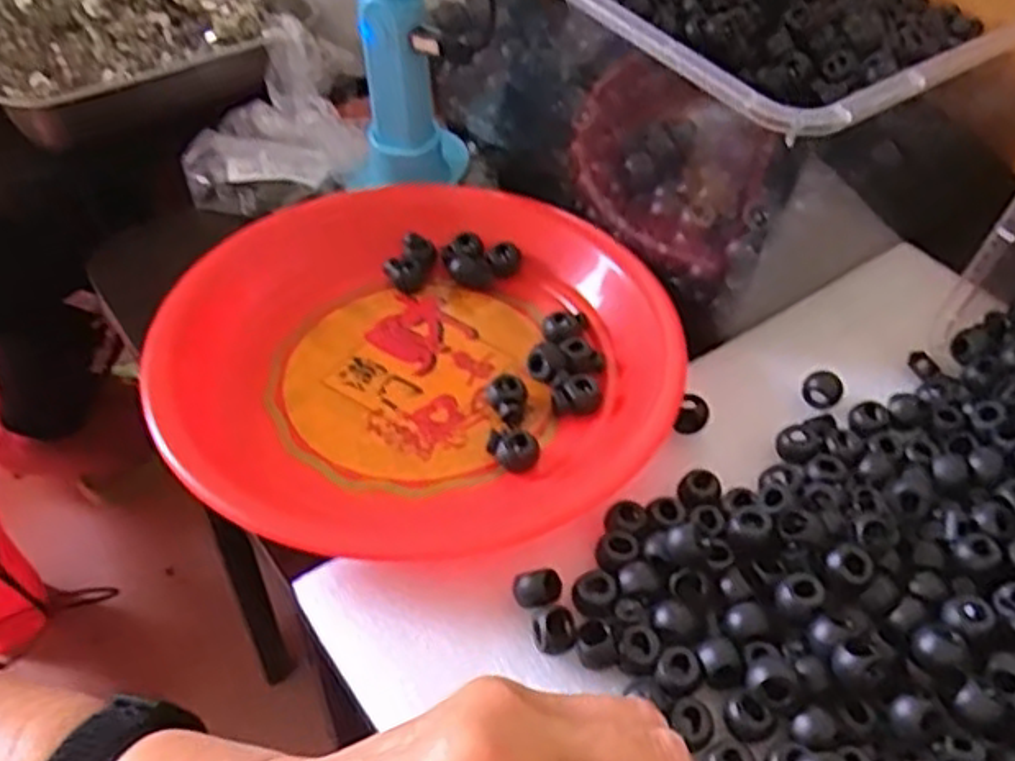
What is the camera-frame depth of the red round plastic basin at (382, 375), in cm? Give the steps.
Opposite edges: (141, 372), (687, 372)
Actual size across the view ≈ 25.0 cm
Size in the image = 687 - 141 = 546 px
Focal length ≈ 910 px
Depth = focal length · actual size / size in the image = 910 · 25.0 / 546 = 41.7 cm
